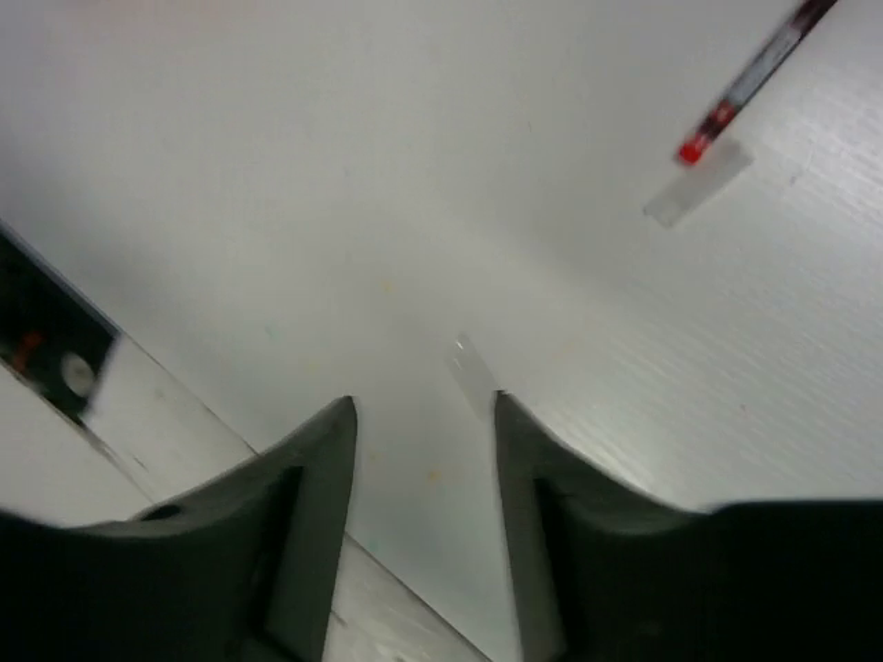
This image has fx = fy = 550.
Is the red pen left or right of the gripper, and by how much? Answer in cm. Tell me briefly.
Roughly 14.1 cm right for the red pen.
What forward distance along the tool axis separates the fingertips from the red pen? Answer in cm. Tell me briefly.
14.3 cm more.
